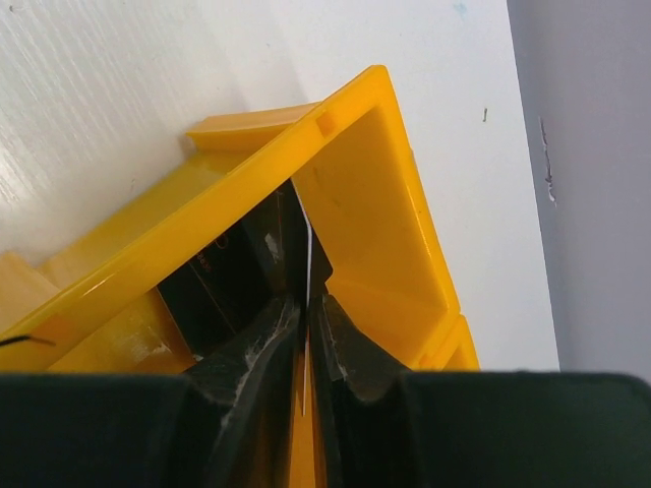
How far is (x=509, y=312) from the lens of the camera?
44.8 centimetres

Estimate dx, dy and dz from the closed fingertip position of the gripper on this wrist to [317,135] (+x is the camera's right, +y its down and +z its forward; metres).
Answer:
(0.005, -0.049, -0.023)

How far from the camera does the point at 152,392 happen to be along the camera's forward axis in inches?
1.27

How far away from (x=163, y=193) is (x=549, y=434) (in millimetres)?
154

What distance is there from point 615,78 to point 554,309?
283mm

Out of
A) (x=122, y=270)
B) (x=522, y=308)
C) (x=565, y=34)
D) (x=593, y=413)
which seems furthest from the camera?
(x=522, y=308)

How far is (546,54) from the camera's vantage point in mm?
407

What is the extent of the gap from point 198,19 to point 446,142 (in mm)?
204

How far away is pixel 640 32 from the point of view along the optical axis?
35.6 cm

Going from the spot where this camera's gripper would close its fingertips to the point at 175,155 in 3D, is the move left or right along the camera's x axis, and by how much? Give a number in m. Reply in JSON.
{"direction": "left", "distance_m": 0.055}

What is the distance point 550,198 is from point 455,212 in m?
0.212

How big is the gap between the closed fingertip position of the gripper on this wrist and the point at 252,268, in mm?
35

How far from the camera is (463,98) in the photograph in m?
0.334

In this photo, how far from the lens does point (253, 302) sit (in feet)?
0.579

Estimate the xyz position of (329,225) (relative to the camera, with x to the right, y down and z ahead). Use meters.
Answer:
(0.001, -0.009, 0.206)

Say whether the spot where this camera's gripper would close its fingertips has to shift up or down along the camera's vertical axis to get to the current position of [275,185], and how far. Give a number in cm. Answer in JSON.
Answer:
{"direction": "up", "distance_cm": 3.3}

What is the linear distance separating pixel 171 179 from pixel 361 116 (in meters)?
0.081

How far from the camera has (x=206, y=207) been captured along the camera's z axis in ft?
0.346

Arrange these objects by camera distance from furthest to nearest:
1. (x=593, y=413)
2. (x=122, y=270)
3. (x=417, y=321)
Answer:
1. (x=417, y=321)
2. (x=122, y=270)
3. (x=593, y=413)

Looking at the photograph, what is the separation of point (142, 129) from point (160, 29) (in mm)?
40

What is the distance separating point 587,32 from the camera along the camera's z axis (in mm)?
379

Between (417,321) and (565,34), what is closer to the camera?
(417,321)

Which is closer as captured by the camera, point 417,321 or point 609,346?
point 417,321

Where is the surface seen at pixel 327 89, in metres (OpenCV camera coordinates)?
(0.001, -0.083, 0.234)

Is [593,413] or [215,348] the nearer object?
[593,413]

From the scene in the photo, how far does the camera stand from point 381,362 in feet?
0.272

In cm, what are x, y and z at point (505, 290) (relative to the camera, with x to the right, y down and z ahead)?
(17.5, 4.5, 43.3)
